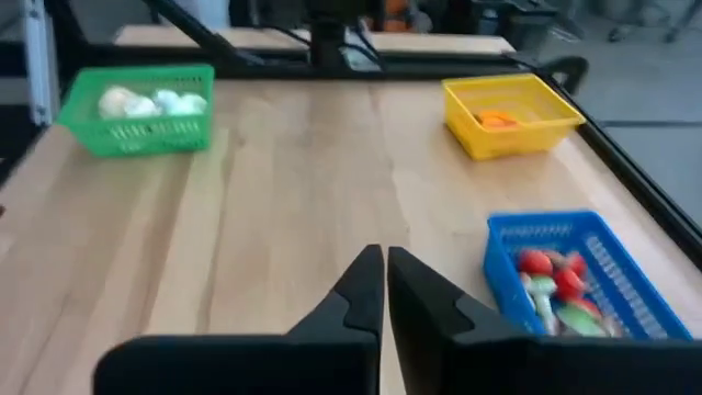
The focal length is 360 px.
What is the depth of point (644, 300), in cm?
28.2
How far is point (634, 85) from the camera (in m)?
2.497
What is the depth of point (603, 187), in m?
0.444
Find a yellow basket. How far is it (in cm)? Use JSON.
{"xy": [518, 94], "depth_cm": 52.0}
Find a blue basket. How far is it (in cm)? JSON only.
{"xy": [566, 232], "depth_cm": 34.1}
